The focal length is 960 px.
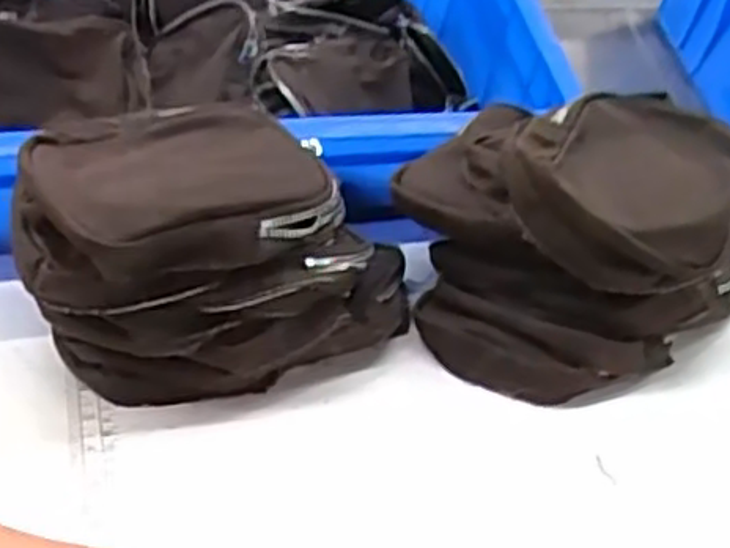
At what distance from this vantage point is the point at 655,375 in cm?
52.2

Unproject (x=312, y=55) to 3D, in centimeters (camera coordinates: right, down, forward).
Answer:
(-3.9, -16.1, 71.6)

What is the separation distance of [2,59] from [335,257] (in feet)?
1.078

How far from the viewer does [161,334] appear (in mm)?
459

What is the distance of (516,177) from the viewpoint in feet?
1.667

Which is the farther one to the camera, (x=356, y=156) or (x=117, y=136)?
(x=356, y=156)

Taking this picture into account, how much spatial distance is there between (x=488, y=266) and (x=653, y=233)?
93 mm

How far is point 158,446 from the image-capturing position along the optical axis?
45.9 cm

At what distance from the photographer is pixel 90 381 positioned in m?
0.493

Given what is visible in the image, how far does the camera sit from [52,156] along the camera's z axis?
47.2 centimetres

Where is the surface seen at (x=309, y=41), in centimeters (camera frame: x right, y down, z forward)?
(-4.3, -17.7, 73.9)

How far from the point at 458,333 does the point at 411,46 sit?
0.342 m

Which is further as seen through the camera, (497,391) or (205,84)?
(205,84)

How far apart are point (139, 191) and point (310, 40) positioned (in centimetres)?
33.6

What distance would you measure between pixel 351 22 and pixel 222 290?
35.5cm

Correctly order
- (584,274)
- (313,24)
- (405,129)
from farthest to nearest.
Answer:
(313,24) > (405,129) > (584,274)

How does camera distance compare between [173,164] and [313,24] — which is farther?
[313,24]

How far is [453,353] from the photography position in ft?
1.692

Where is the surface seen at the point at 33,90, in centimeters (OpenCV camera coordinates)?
(-23.1, -12.8, 68.5)

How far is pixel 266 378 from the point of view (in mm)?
487

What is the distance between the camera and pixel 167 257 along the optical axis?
1.431ft

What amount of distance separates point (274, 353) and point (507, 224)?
0.145 metres

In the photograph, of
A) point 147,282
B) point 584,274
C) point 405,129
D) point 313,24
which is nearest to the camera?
point 147,282
